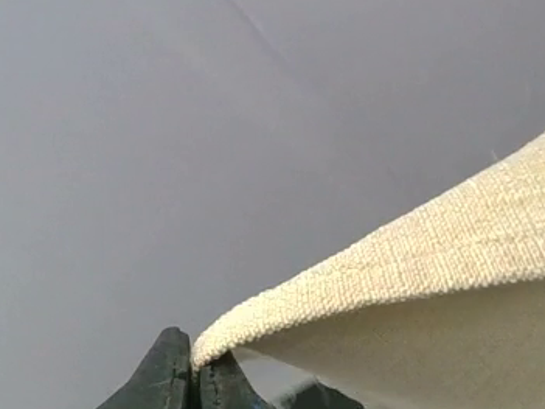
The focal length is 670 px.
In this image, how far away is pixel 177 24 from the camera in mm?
345

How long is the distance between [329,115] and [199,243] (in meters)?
0.127

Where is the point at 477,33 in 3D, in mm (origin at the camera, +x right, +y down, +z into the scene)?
(114, -96, 402)

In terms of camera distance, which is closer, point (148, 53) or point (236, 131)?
point (148, 53)

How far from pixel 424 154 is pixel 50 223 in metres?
0.250

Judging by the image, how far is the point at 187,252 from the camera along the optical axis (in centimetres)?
47.2

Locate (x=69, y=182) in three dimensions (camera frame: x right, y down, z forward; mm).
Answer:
(-123, -13, 396)

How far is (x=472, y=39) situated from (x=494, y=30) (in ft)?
0.042

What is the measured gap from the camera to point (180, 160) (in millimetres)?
409

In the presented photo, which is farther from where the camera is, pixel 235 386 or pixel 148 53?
pixel 148 53

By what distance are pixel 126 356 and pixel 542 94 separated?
0.365 meters

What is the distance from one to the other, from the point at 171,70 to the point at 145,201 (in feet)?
0.319

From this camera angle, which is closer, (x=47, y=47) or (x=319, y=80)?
(x=47, y=47)

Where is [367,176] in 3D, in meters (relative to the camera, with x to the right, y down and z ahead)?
(0.062, -0.018, 0.465)

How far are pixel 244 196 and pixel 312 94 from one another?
0.279 ft

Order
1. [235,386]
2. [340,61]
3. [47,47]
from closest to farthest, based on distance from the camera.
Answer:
[235,386]
[47,47]
[340,61]

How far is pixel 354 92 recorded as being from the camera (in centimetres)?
40.9

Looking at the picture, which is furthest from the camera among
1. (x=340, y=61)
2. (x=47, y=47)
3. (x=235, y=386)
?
(x=340, y=61)

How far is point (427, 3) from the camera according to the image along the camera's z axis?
378mm

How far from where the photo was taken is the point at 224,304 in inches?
20.73

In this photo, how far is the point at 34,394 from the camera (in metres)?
0.549

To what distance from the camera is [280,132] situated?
0.416 metres

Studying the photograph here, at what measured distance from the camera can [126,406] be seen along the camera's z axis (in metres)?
0.095
